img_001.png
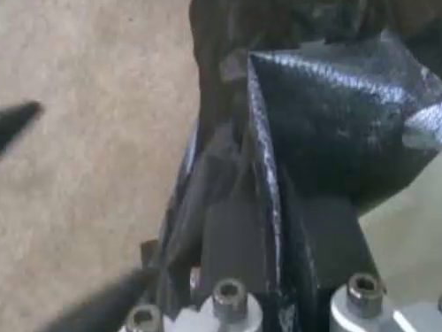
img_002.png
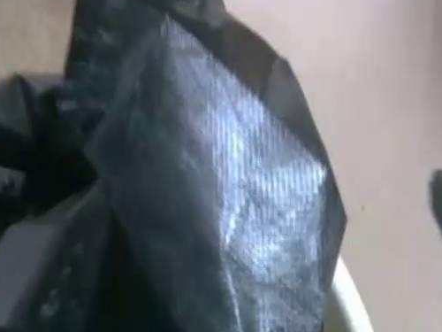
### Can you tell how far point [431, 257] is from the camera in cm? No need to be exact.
~52 cm

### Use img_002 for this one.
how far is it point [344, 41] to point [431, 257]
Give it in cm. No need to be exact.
~23 cm

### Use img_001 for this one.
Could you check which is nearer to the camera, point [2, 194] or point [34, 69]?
point [2, 194]

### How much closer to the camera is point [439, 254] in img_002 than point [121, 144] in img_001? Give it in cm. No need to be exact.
15 cm

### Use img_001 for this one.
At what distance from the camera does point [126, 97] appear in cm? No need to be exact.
~69 cm

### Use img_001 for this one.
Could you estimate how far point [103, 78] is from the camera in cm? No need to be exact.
~72 cm

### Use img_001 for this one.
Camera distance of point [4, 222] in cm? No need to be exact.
~62 cm

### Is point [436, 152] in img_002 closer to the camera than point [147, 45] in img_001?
yes

